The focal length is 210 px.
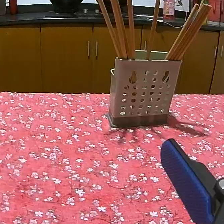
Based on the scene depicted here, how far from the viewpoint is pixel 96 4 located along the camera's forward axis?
1.762 m

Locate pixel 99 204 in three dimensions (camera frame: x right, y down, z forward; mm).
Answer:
(-12, 123, 252)

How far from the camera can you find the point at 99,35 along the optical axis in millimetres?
1410

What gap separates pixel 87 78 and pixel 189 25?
50.49 inches

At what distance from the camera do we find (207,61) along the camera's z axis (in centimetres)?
171.5

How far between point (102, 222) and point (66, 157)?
132 millimetres

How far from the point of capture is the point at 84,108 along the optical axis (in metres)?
0.470

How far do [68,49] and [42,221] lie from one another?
134.8 centimetres

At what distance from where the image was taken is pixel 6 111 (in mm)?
421

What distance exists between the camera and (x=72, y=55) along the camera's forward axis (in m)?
1.438

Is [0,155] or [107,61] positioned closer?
[0,155]

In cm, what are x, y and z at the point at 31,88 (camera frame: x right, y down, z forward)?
(-61.6, -17.2, 149.5)

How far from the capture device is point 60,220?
8.76 inches

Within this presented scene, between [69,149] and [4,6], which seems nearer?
[69,149]

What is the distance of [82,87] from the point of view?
1.583 meters

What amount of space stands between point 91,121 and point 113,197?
0.648ft

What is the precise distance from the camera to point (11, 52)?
4.318 feet

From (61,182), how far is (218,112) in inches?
17.37

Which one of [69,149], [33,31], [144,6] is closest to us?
[69,149]

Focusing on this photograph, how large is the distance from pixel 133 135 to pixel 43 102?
23.1 centimetres

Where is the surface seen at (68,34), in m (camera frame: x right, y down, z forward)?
(-0.299, -0.544, 1.355)

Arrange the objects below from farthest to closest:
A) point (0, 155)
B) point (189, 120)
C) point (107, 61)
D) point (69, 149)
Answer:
point (107, 61), point (189, 120), point (69, 149), point (0, 155)

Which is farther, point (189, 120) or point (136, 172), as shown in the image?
point (189, 120)
